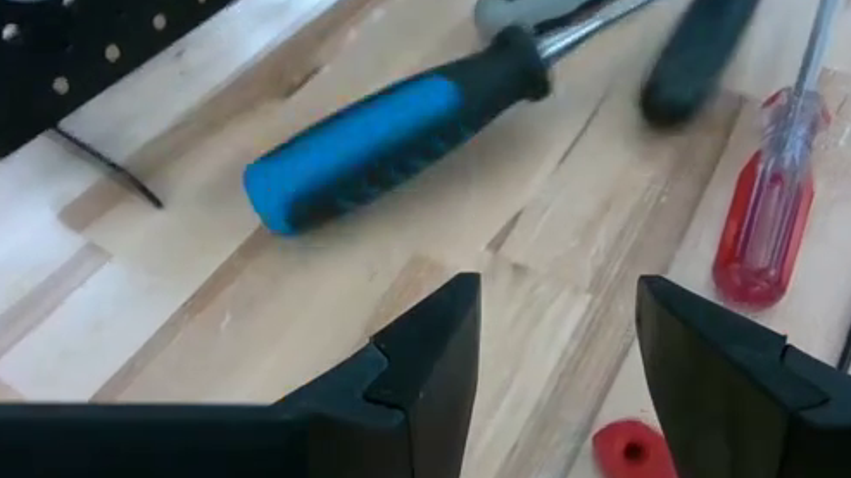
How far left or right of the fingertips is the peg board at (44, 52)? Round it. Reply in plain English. It comes to 20 centimeters to the left.
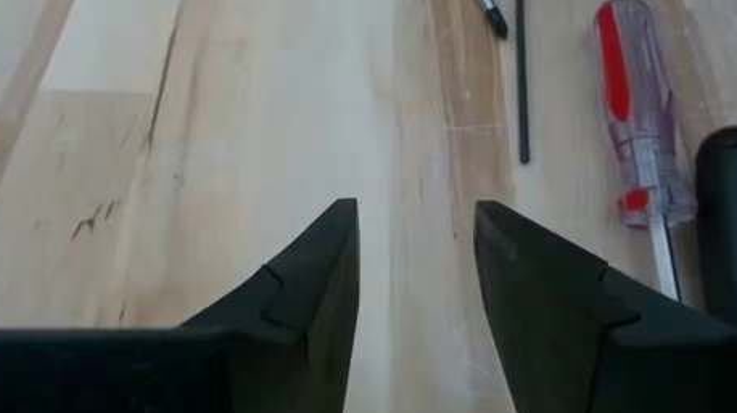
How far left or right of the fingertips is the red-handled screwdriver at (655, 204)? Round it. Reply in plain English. It comes to 8 centimeters to the right.
